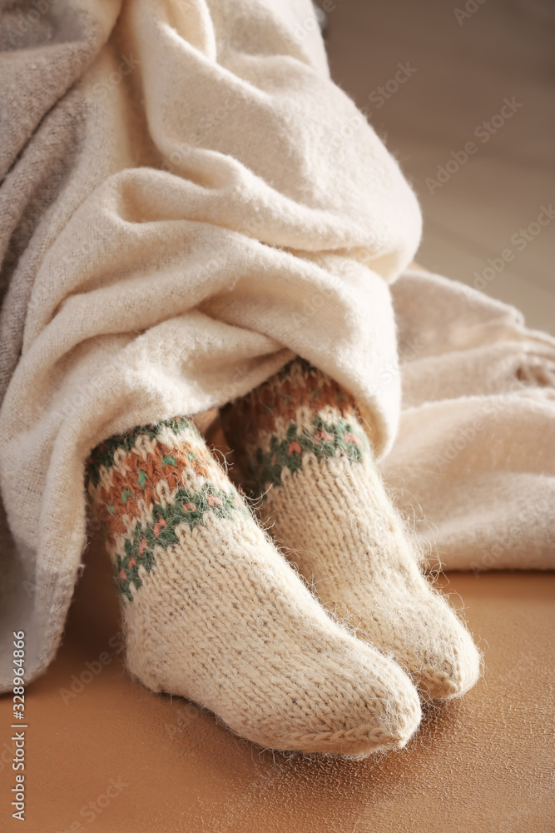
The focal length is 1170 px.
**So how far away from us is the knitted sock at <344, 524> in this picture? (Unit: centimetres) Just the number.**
79.1

